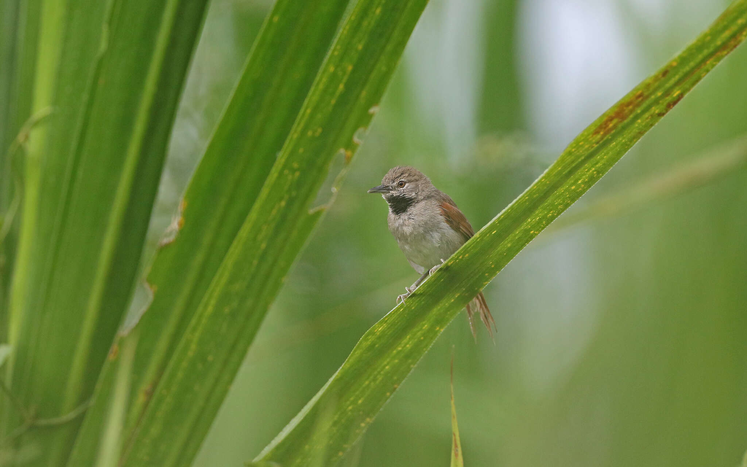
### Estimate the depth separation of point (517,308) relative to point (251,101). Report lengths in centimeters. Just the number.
16.0

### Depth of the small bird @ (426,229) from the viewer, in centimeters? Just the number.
50.2

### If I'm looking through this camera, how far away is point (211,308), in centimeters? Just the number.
32.9

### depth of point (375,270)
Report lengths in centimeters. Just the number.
53.7

